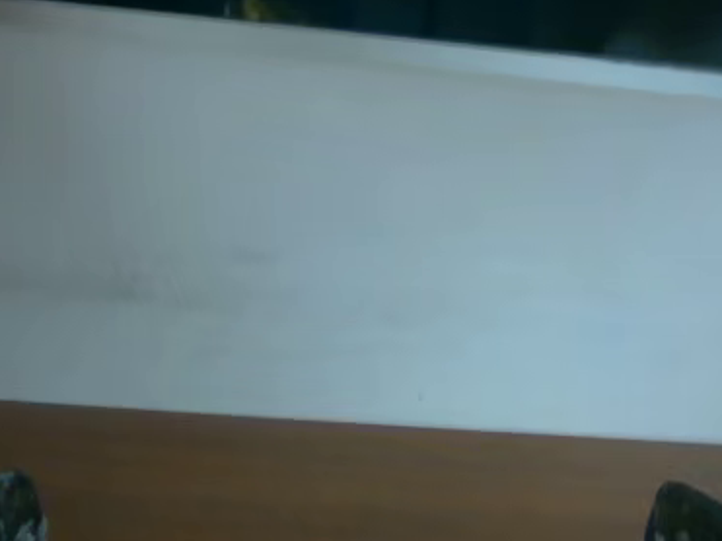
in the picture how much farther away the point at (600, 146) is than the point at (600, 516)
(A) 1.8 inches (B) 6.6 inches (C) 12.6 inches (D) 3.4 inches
D
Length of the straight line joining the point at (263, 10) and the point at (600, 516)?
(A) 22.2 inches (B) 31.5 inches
A
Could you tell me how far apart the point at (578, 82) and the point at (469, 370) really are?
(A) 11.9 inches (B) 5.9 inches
A
